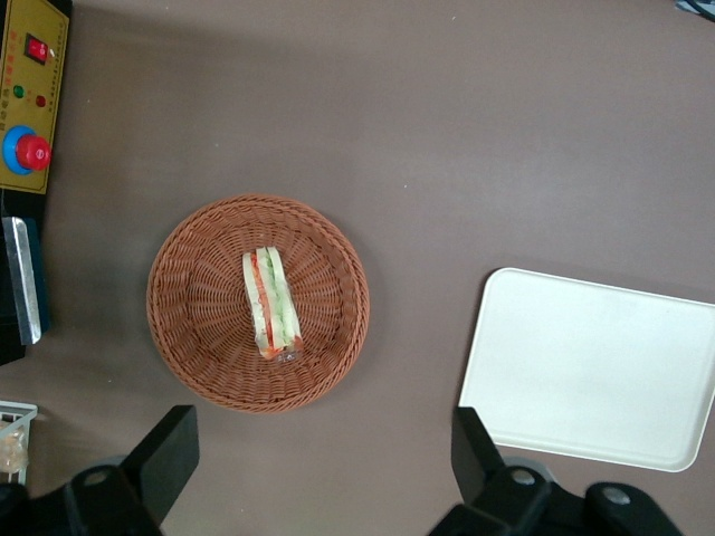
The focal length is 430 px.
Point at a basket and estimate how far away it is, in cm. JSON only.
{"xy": [197, 302], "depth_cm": 60.8}
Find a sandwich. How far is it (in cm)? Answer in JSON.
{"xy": [276, 326], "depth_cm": 51.5}
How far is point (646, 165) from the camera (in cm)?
60.9
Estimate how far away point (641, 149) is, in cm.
60.6
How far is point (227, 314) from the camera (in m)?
0.612
